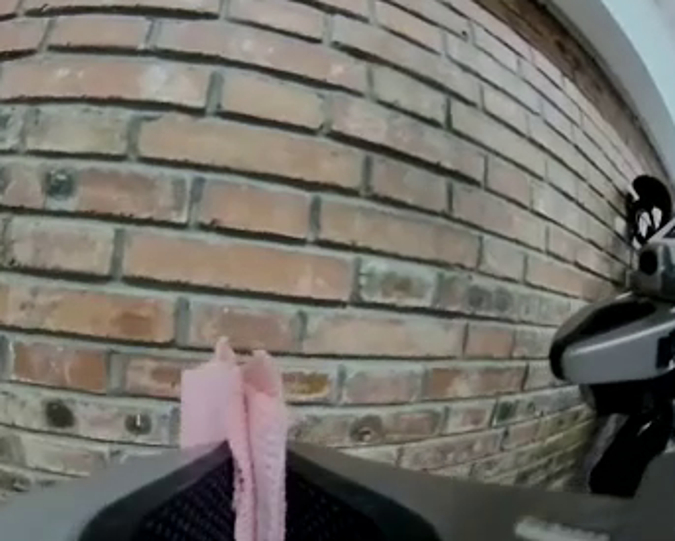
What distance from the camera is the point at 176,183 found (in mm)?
249

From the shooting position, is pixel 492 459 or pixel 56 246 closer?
pixel 56 246

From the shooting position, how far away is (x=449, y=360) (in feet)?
1.343

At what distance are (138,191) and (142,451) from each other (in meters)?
0.278

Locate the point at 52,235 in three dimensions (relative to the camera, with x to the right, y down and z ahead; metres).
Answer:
(-0.260, -0.042, 0.194)

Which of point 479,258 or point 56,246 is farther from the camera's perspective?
point 479,258

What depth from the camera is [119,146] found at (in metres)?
0.222

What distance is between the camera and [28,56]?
0.552ft

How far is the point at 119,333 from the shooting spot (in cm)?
22.6

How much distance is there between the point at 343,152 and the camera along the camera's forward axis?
325 millimetres

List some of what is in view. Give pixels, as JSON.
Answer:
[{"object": "cloth", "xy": [237, 400]}]

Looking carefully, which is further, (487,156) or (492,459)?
(492,459)

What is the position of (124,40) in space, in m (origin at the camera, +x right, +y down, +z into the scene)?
(-0.197, -0.253, 0.218)

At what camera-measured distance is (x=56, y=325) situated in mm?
196

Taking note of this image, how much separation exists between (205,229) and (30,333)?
212 mm

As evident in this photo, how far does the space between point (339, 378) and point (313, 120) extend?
286 millimetres

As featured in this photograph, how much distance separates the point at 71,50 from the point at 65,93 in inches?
2.18

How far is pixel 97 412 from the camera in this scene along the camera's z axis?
0.214 meters
